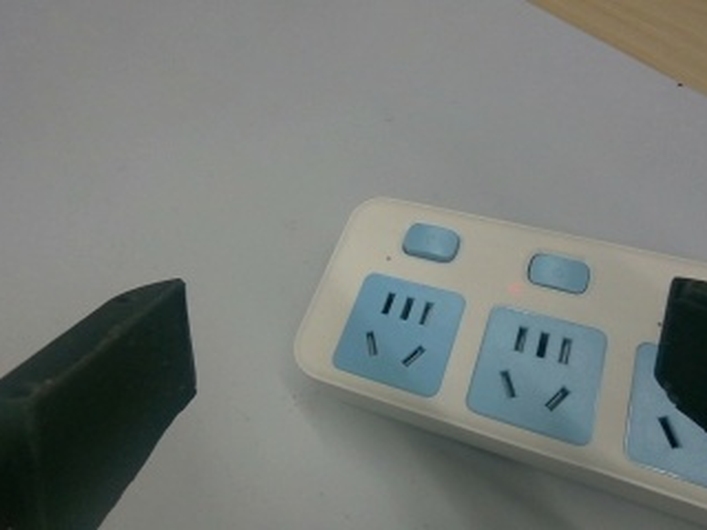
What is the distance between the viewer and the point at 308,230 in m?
0.212

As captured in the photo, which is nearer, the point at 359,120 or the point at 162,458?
the point at 162,458

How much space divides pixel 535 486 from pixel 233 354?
11.7 centimetres

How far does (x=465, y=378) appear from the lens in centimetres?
13.8

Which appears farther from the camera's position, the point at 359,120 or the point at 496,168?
the point at 359,120

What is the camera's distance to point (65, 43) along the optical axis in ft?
1.077

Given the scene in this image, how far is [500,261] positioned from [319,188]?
0.099 metres

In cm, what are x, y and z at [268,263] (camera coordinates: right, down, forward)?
(-3.6, 0.0, 20.7)

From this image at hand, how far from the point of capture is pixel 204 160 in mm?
246

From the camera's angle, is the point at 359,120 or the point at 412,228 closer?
the point at 412,228

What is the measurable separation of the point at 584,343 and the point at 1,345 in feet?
0.756

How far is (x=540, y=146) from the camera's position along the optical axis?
0.210 meters

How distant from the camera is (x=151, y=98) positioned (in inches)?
11.03

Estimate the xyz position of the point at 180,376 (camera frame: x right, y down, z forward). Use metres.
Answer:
(-0.031, 0.020, 0.086)

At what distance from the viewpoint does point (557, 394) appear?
130 millimetres

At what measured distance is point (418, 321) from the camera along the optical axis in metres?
0.150

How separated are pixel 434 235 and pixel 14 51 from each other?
1.106ft

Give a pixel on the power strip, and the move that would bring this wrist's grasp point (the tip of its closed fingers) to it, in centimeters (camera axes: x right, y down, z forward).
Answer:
[533,365], offset (3.7, 2.0, 2.4)
